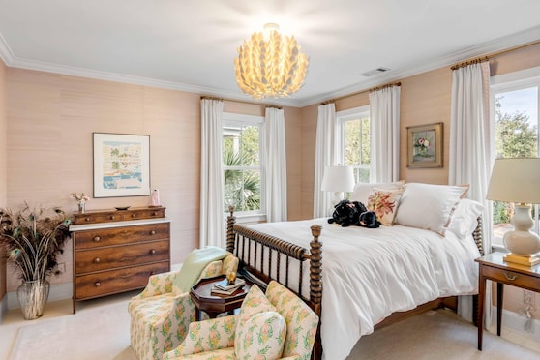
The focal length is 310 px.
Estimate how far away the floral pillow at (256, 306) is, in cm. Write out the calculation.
Edge pixels: (237, 324), (275, 308)
Physical size ≈ 25.7 cm
Apparent size = √((275 - 237)² + (324 - 308)²) = 41 px
Distance from the camera = focal length · physical size / apparent size = 310 · 25.7 / 41 = 194.3 cm
